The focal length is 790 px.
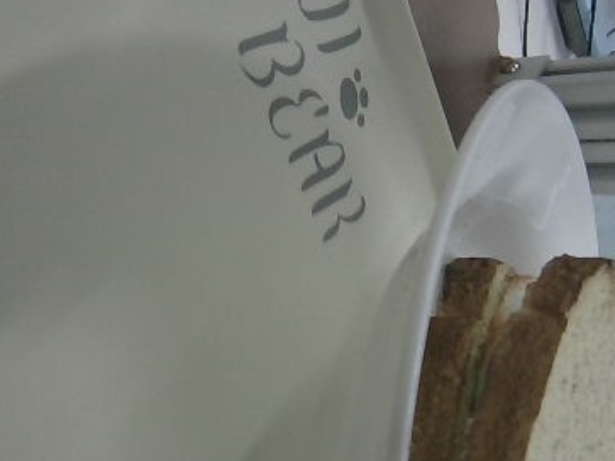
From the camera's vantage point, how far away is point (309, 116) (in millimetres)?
253

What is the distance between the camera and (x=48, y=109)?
179 mm

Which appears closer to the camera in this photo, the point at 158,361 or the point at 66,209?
the point at 66,209

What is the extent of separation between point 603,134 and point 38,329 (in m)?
0.28

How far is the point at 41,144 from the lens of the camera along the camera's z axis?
0.18 meters

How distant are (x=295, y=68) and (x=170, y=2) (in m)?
0.05

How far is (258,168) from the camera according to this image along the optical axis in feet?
0.77

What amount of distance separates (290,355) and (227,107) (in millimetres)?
81

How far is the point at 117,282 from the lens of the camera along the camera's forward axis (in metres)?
0.19

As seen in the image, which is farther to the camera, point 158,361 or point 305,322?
point 305,322

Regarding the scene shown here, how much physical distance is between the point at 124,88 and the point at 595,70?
0.816ft

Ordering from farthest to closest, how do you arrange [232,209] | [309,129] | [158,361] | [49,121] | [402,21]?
[402,21] > [309,129] > [232,209] > [158,361] > [49,121]

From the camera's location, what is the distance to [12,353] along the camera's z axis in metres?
0.17

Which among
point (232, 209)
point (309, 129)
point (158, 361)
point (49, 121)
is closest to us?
point (49, 121)

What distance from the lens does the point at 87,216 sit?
0.19 metres

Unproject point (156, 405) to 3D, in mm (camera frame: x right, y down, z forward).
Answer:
(-39, 45, 205)

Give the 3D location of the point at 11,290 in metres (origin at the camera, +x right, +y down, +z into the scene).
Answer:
(-0.064, 0.013, 0.172)

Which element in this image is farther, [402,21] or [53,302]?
[402,21]

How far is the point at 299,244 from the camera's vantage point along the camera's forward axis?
251 millimetres

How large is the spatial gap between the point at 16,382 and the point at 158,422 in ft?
0.14

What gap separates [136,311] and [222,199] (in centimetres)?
4.2

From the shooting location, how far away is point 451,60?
1.148ft

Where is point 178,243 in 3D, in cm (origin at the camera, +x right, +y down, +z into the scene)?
(-3.4, 0.3, 20.8)
